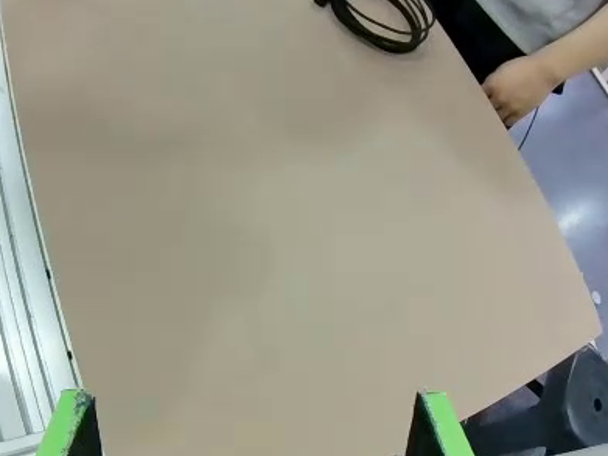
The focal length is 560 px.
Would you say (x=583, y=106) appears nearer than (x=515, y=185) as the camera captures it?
No

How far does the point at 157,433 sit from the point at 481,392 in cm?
31.5

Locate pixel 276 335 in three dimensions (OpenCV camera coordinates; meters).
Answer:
(-0.022, 0.088, 0.458)

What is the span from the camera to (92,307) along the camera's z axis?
1.325 feet

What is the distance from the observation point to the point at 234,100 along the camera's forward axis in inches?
21.86

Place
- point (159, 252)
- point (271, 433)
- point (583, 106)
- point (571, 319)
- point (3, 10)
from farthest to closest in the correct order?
point (583, 106) → point (571, 319) → point (3, 10) → point (159, 252) → point (271, 433)

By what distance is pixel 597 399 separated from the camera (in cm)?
123.4

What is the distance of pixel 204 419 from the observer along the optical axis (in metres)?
0.401

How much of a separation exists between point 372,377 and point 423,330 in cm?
7.8

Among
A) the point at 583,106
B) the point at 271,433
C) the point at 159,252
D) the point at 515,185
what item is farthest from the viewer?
the point at 583,106

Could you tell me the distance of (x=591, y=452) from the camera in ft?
2.921

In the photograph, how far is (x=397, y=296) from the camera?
0.528 m

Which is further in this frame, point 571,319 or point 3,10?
point 571,319

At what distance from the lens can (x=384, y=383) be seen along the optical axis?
1.575ft

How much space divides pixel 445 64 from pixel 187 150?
417 millimetres

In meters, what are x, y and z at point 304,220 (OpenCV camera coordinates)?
(0.000, -0.007, 0.522)

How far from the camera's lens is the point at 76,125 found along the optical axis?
0.469 metres

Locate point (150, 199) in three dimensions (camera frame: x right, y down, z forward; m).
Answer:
(-0.130, -0.025, 0.466)

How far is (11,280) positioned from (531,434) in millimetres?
1216

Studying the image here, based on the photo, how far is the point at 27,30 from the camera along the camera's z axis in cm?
49.4

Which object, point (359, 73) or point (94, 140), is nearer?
point (94, 140)

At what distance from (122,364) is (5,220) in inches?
10.52

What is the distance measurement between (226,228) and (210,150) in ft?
0.265
